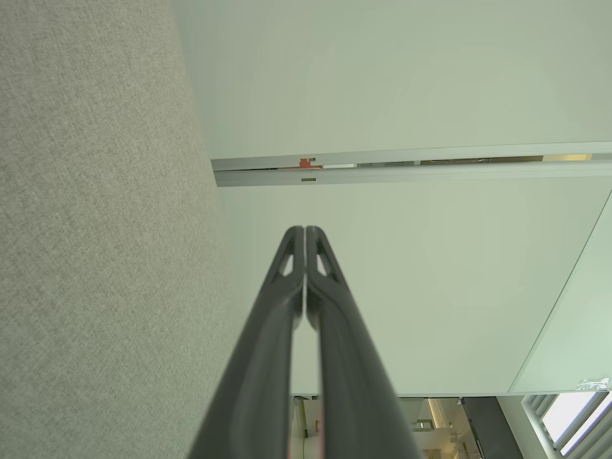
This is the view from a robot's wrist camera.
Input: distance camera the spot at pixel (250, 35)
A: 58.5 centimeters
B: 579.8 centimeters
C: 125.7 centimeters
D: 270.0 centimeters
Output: A: 58.5 centimeters
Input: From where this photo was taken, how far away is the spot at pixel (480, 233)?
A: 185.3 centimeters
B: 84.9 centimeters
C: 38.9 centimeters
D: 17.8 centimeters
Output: B: 84.9 centimeters
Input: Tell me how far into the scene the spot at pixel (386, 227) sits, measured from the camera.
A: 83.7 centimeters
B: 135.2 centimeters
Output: A: 83.7 centimeters
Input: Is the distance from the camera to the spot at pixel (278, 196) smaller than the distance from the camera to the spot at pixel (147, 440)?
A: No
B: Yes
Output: A: No
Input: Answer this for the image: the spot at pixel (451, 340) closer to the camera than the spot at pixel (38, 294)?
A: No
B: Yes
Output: A: No
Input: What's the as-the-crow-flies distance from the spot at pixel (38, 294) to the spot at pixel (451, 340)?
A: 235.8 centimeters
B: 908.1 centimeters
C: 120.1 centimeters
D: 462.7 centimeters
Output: C: 120.1 centimeters
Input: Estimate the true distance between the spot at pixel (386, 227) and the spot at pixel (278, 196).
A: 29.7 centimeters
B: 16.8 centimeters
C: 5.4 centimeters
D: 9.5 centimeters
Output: A: 29.7 centimeters
